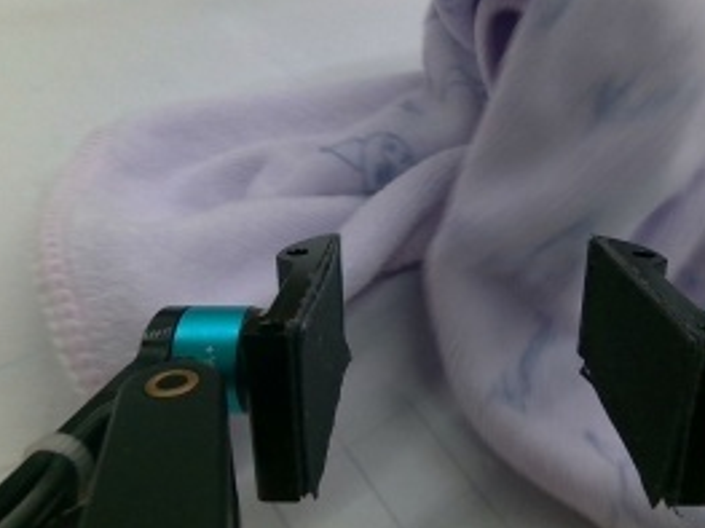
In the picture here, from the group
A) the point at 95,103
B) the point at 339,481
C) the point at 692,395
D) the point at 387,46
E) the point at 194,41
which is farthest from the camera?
the point at 387,46

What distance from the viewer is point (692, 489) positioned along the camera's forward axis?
0.068 m

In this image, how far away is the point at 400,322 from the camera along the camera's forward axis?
15.8 cm

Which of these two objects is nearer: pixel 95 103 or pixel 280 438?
pixel 280 438

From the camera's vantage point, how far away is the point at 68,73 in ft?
0.679

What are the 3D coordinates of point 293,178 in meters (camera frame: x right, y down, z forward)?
(-0.016, -0.024, 0.165)

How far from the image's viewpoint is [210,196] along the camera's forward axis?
6.38 inches

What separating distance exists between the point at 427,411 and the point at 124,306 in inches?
2.86

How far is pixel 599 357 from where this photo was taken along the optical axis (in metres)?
0.090

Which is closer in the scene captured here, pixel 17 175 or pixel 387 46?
pixel 17 175

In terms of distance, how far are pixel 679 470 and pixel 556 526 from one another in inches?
2.67

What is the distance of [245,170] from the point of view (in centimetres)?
17.0

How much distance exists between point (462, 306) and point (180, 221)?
0.070 meters

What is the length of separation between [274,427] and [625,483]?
0.238 feet

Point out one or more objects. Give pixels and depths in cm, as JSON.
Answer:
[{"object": "towel", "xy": [588, 162], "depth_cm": 11.3}]

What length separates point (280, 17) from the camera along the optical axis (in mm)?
256

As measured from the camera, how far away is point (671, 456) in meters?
0.068

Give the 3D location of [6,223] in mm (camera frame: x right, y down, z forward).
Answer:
(-90, -11, 161)
